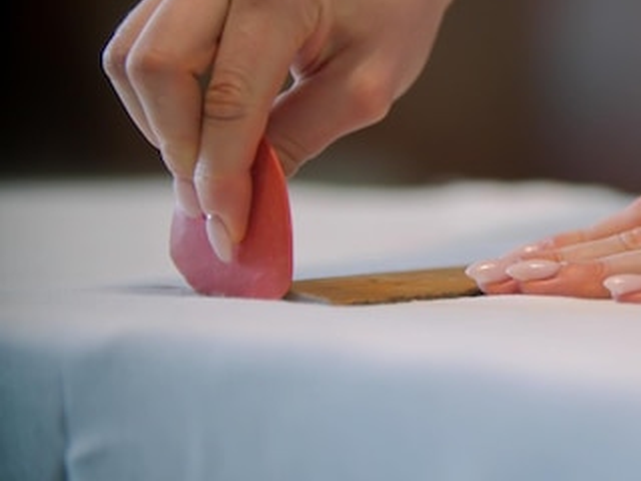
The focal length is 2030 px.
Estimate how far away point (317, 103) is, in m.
0.62
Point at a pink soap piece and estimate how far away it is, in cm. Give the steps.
Position in the image: (253, 251)
Endpoints: (203, 293), (285, 179)
Apparent size = √((285 − 203)² + (293 − 179)²) = 140 px
True size ≈ 4.0 cm
Depth = focal length × true size / apparent size = 2030 × 4.0 / 140 = 58.0 cm
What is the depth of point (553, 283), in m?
0.57
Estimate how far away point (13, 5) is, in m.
0.74
